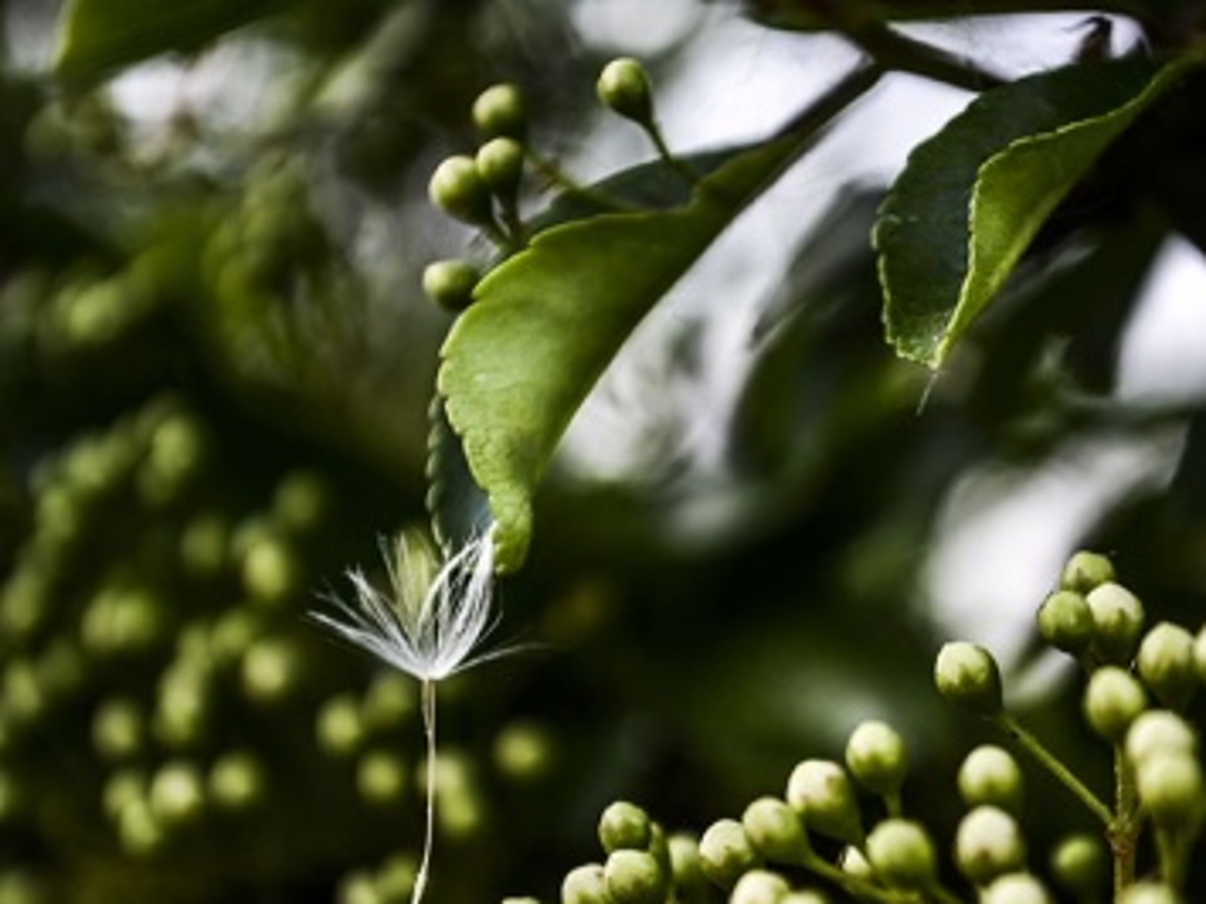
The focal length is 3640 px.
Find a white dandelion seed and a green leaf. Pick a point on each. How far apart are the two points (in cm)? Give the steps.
White dandelion seed: pixel (422, 637), depth ≈ 17.3 cm
Green leaf: pixel (569, 331), depth ≈ 16.5 cm
Gap in the image plane ≈ 1.6 cm
Depth gap = 17.3 - 16.5 = 0.8 cm
Total distance = √(gap in the image plane² + depth gap²) = √(1.6² + 0.8²) = 1.8 cm
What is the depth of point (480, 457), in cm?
15.9
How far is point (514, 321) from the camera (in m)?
0.164
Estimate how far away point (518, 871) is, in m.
0.229
